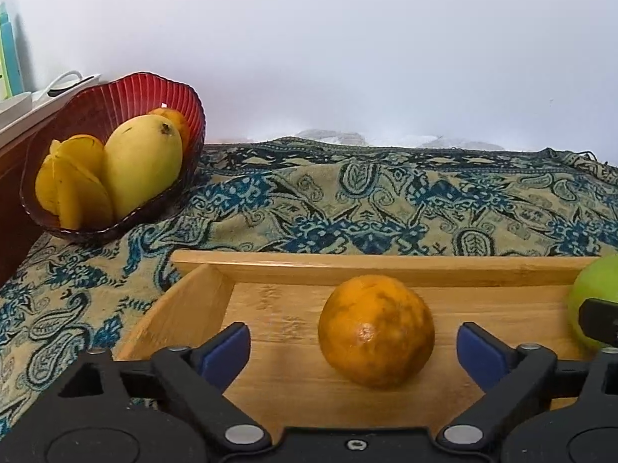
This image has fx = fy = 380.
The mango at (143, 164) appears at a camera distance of 0.273 metres.
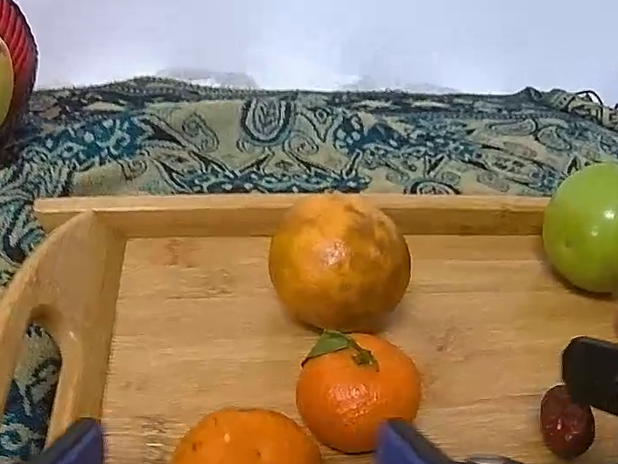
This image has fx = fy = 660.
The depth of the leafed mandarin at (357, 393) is 0.193 metres.
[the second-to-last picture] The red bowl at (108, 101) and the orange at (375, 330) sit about 0.430 metres from each other.
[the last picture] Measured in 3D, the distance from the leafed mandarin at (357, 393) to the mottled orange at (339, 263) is 0.051 metres.
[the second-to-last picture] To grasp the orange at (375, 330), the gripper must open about 0.053 metres.
